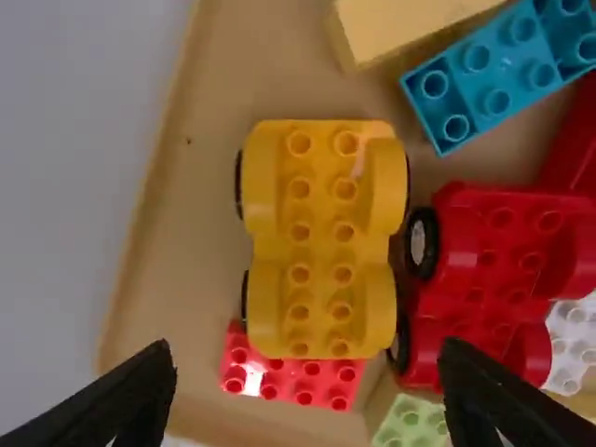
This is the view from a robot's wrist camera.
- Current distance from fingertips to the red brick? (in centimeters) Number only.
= 8.1
